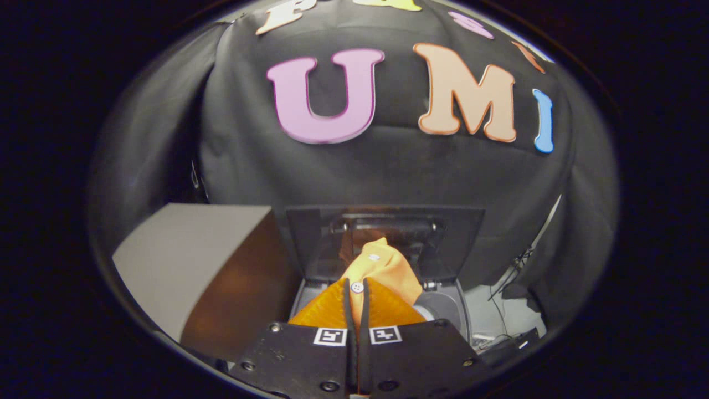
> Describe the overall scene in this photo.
A wide, fisheye view shows a gripper with its fingers close together in front of an orange cloth-like item and a dark box with a raised lid. Behind them hangs a dark cloth backdrop decorated with colourful letters. A boxy object stands on the left, and some pale items and cables lie on the right.
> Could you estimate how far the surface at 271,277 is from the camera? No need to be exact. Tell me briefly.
Roughly 26 centimeters.
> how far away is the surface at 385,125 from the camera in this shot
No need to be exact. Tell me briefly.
It's about 39 centimeters away.
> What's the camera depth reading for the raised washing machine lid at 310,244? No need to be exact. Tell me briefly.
It's about 30 centimeters away.
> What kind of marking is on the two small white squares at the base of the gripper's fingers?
Each has a black-and-white blocky pattern, like a square fiducial marker.
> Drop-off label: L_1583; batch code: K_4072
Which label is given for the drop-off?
The drop-off label is L_1583.
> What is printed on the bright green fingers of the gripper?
The gripper's fingers are orange, not bright green.
